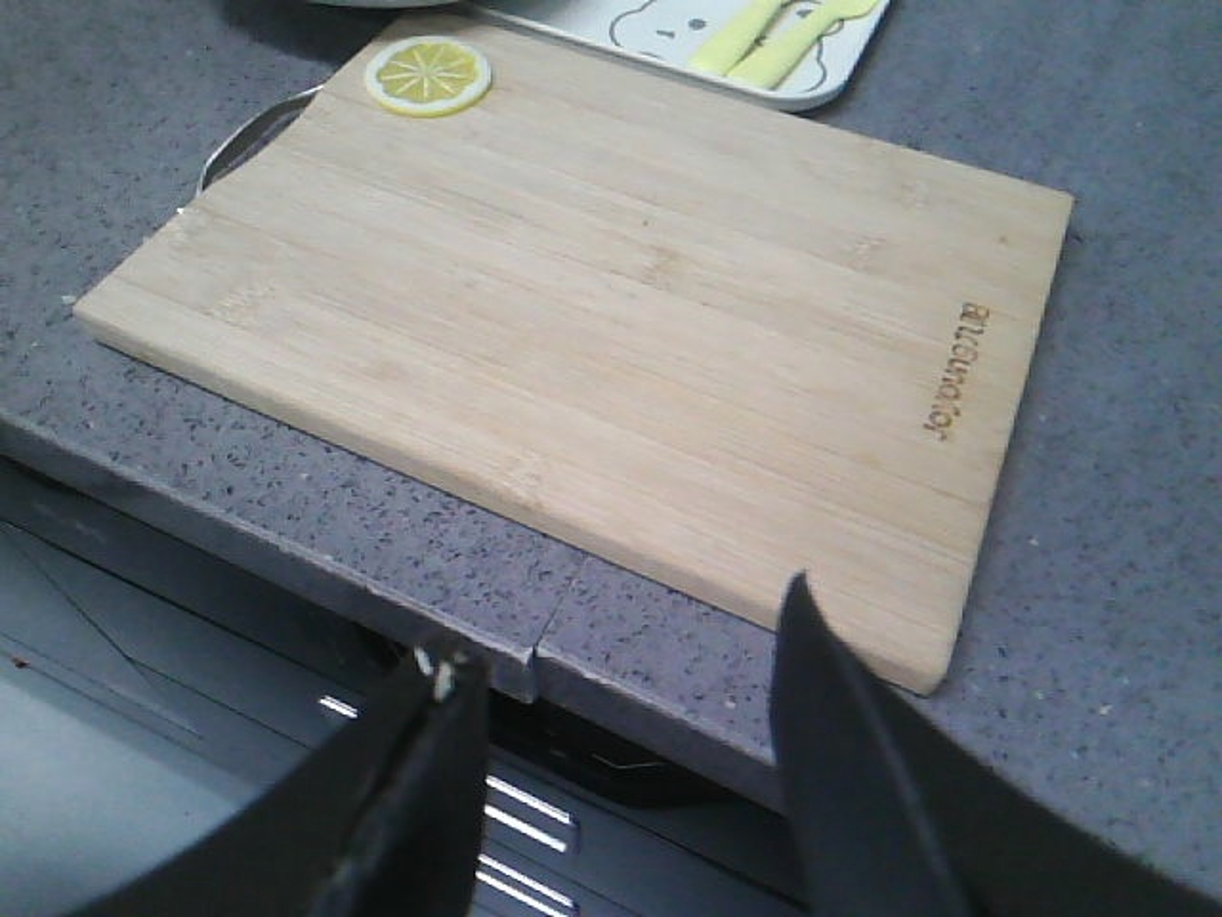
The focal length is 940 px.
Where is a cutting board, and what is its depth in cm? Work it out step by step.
Location: (711, 335)
Endpoints: (191, 203), (1005, 446)
Apparent size = √((1005 - 191)² + (446 - 203)²) = 849 px
Real size ≈ 32.1 cm
Distance = focal length × real size / apparent size = 940 × 32.1 / 849 = 35.5 cm
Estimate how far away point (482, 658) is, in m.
0.302
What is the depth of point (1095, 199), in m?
0.425
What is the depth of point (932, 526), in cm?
30.2
